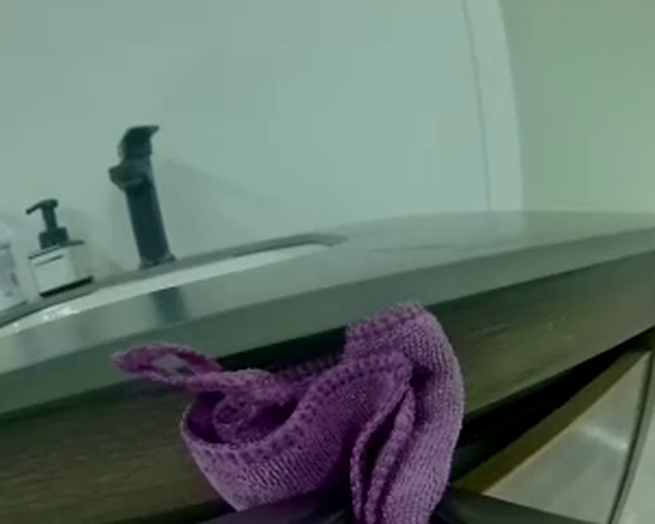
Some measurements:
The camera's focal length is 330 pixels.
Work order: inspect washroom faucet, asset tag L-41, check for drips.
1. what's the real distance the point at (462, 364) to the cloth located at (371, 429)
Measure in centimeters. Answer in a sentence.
The straight-line distance between the point at (462, 364) and the cloth located at (371, 429) is 4.8 centimeters.
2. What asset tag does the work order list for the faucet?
The work order lists asset tag L-41 for the faucet.
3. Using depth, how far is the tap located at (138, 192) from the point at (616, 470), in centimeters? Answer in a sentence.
Taking depth into account, the tap located at (138, 192) and the point at (616, 470) are 60.9 centimeters apart.
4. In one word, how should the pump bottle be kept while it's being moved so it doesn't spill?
Upright
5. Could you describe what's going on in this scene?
A purple cloth is bunched up in front of a countertop with a sink, above brown wood-look cabinetry. Behind it stand a dark faucet and a pump bottle against a plain pale wall.
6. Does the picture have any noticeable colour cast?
Yes, the whole picture has a greenish tint.
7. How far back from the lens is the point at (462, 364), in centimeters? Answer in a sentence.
Relative to the camera, the point at (462, 364) sits at a depth of 11.2 centimeters.
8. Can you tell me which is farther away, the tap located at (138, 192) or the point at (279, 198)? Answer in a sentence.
Of the tap located at (138, 192) and the point at (279, 198), the one with the larger depth is the point at (279, 198).
